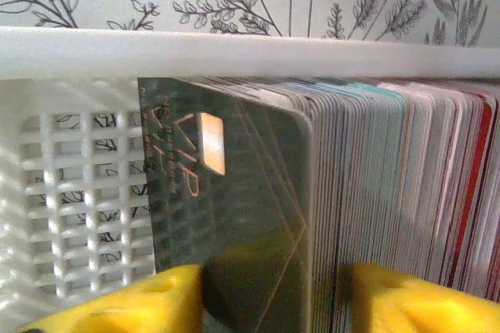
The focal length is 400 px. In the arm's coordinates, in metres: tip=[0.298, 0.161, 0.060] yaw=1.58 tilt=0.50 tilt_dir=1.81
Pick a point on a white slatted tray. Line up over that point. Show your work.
White slatted tray: at (248, 53)
Where the gripper would land: (275, 283)
Gap right in the image ≈ 0.006 m (measured in the arm's xy plane; from this camera angle, the point appears left of the landing spot)
Gap up in the image ≈ 0.051 m
Image right, in the arm's axes = (cos(yaw), sin(yaw)) = (cos(1.58), sin(1.58)) = (-0.009, 1.000)
Image up, in the arm's axes = (-sin(yaw), cos(yaw)) = (-1.000, -0.009)
Move = gap right * image right + gap up * image up = 0.006 * (-0.009, 1.000) + 0.051 * (-1.000, -0.009) = (-0.051, 0.006) m
New position = tip + move = (0.298, 0.161) + (-0.051, 0.006) = (0.247, 0.167) m
Distance to move = sqrt((-0.051)^2 + 0.006^2) = 0.051 m
Lined up already (within 0.02 m)? 0.051 >= 0.02, so no
